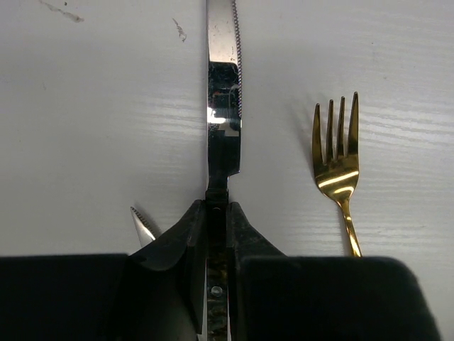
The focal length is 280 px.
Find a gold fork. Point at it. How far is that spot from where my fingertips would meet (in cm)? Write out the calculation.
Where the fingertips would meet: at (218, 204), depth ≈ 14.9 cm
Gold fork: at (339, 163), depth ≈ 14.0 cm
Ahead = object depth - fingertip depth = 14.0 - 14.9 = -0.9 cm
Right of the fingertips ≈ 6.2 cm
Down from the fingertips ≈ -2.2 cm
Distance = √(ahead² + right² + down²) = √((-0.9)² + 6.2² + (-2.2)²) = 6.6 cm
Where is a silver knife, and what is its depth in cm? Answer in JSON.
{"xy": [223, 106], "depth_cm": 13.4}
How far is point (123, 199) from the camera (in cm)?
14.9
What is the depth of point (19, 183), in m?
0.147
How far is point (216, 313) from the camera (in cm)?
15.5
